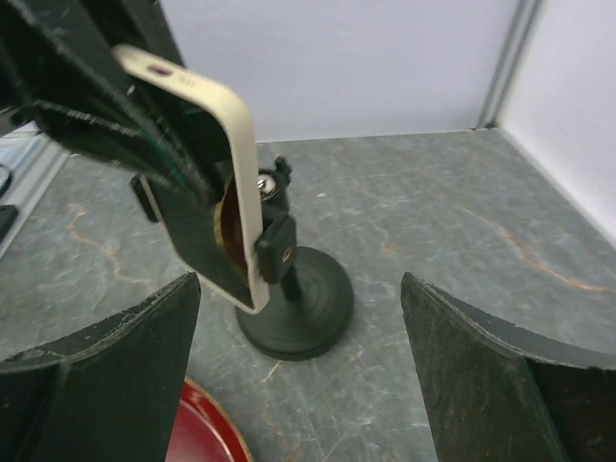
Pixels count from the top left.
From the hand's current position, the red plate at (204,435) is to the left.
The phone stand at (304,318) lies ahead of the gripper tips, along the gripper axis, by 8.1 centimeters.
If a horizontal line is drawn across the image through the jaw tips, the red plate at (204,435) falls below it.
